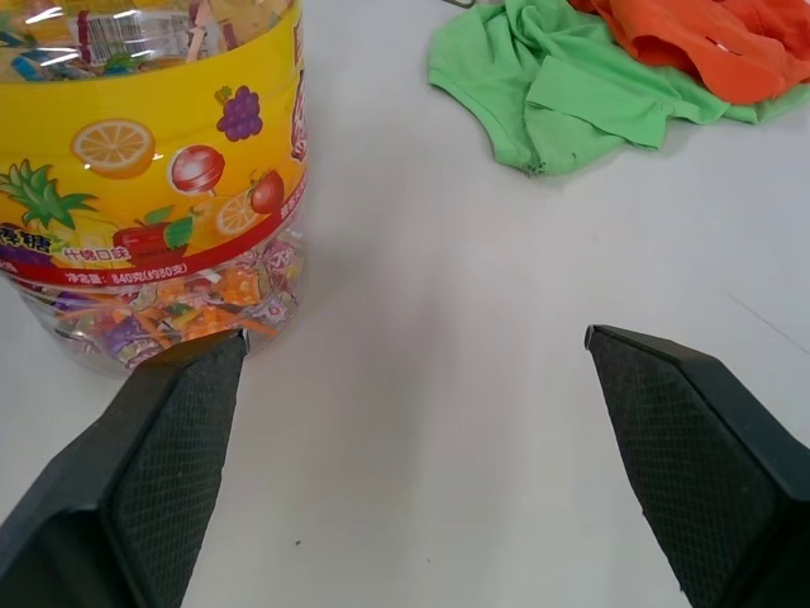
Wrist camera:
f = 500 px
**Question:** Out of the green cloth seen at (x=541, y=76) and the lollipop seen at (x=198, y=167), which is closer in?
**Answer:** Looks like the lollipop.

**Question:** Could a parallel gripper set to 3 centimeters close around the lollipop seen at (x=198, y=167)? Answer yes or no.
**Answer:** yes

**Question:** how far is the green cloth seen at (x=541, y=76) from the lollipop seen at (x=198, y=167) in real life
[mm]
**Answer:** approx 360 millimeters

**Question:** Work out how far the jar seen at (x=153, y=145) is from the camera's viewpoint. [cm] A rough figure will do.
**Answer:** About 15 centimeters.

